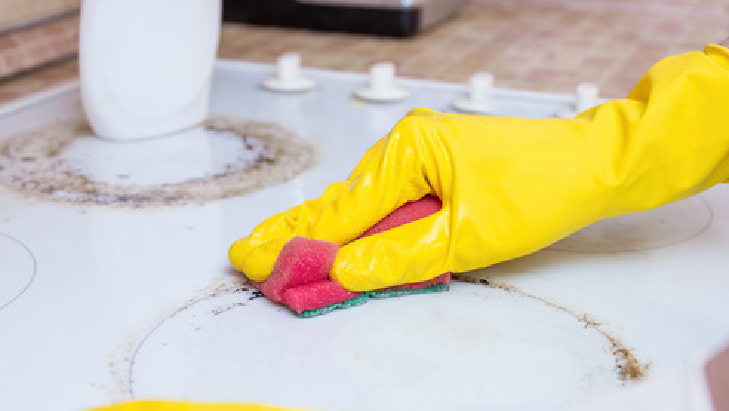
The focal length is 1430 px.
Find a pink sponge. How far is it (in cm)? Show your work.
Position in the image: (317, 260)
Edge pixels: (264, 294), (440, 205)
Size in the image = sqrt((440 - 264)^2 + (294 - 205)^2) = 197 px
True size: about 8.2 cm
Depth = focal length * true size / size in the image = 1430 * 8.2 / 197 = 59.5 cm
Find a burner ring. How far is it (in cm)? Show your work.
Position in the image: (385, 358)
Edge pixels: (132, 353), (643, 362)
Size in the image = sqrt((643 - 132)^2 + (362 - 353)^2) = 511 px
True size: about 20.3 cm
Depth = focal length * true size / size in the image = 1430 * 20.3 / 511 = 56.8 cm
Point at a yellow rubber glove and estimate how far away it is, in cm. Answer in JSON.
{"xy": [528, 174], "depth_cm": 59.8}
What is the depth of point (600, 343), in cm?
57.7
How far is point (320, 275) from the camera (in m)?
0.599
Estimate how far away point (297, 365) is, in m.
0.560
